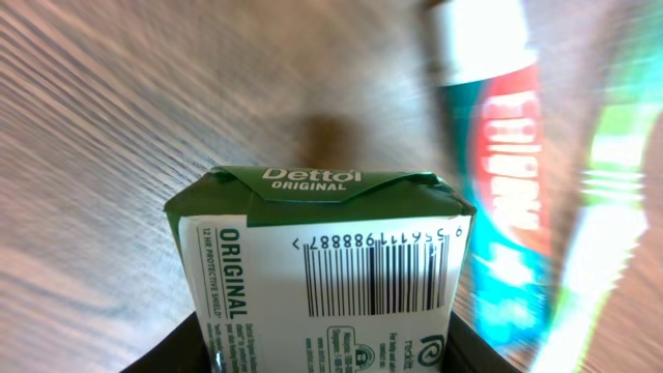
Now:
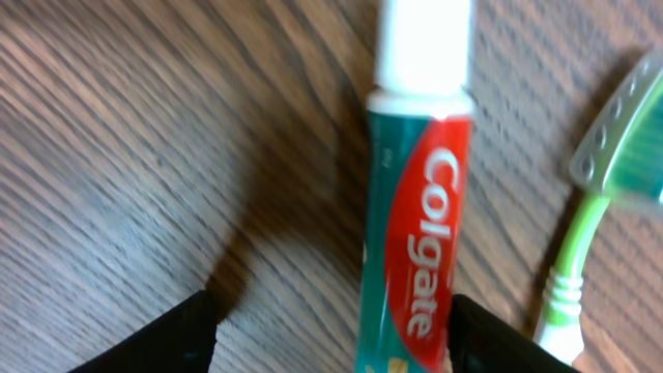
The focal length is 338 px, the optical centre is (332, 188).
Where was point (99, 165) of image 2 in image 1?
[253, 147]
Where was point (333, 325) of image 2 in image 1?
hidden
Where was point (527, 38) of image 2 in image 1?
out of view
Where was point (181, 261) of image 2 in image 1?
hidden
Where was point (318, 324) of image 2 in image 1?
hidden
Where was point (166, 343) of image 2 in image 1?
on the gripper
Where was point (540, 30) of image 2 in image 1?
out of view
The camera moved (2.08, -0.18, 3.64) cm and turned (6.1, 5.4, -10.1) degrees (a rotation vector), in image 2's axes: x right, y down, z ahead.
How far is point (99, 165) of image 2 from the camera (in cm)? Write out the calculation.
Same point in image 1: (253, 147)
Lens distortion: small
Corrected for the turn = (253, 147) rotated by (-6.1, -5.4, 10.1) degrees = (225, 166)
Parallax in x = 225 - 99 = 126 px
Pixels from centre = 225 - 332 = -107 px
Depth = (focal length × move right - pixels from centre × move ahead) / parallax = (338 × 2.08 - (-107) × 3.64) / 126 = (703.04 - (-389.48)) / 126 = 1092.52 / 126 = 8.7 cm
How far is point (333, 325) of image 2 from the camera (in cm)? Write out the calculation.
Same point in image 1: hidden, so can't triangulate
Depth ≈ 10.1 cm
